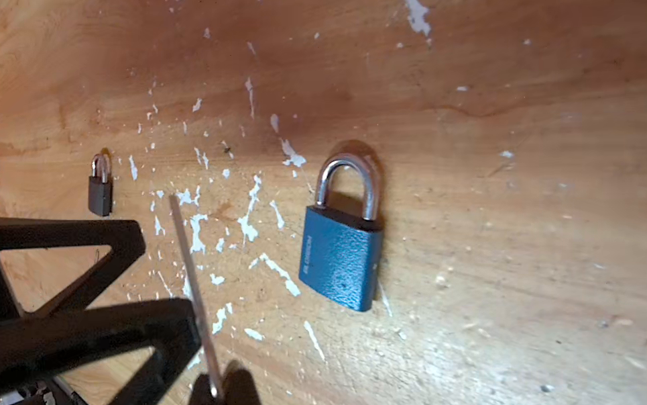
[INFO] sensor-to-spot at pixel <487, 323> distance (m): 0.192
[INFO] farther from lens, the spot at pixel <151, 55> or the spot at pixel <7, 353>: spot at pixel <151, 55>
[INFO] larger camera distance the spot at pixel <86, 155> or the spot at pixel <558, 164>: spot at pixel <86, 155>
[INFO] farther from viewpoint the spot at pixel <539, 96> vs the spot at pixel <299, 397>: spot at pixel <299, 397>
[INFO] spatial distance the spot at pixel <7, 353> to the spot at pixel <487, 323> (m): 0.161
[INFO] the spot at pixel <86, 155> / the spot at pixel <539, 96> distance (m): 0.387
